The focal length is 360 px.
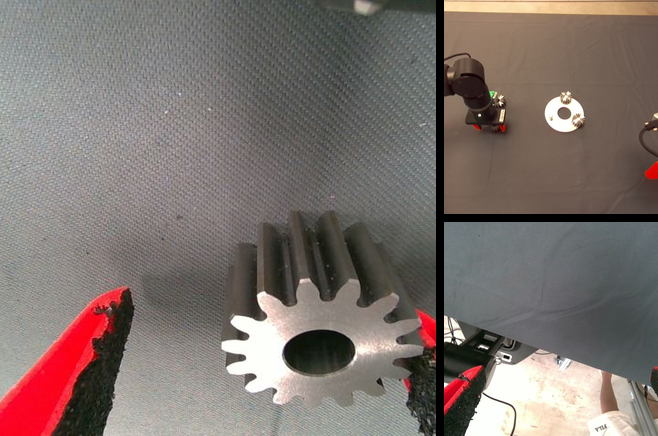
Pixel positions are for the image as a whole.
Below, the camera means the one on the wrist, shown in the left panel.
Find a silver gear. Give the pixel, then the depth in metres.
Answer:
(320, 319), 0.069 metres

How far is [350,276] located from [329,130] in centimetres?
3.1

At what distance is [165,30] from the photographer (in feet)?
0.223

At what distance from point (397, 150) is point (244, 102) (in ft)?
0.113

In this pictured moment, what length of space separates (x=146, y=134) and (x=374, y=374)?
0.240 feet

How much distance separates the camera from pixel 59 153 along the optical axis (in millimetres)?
84

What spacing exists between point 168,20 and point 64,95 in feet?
0.091

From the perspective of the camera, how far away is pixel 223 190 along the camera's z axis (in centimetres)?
8.4

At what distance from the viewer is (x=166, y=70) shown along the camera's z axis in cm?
7.2

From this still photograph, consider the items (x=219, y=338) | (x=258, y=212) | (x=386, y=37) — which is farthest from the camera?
(x=219, y=338)

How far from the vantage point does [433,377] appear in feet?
0.238

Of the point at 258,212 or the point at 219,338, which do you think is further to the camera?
the point at 219,338

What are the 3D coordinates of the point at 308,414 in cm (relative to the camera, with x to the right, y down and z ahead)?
(3.4, 7.5, 13.2)

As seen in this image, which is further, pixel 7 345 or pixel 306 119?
pixel 7 345

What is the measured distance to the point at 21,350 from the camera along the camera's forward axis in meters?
0.127

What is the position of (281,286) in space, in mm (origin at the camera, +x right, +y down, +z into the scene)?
(13, 14, 72)

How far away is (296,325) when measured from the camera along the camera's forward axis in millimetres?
71

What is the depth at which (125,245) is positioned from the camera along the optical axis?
0.096m
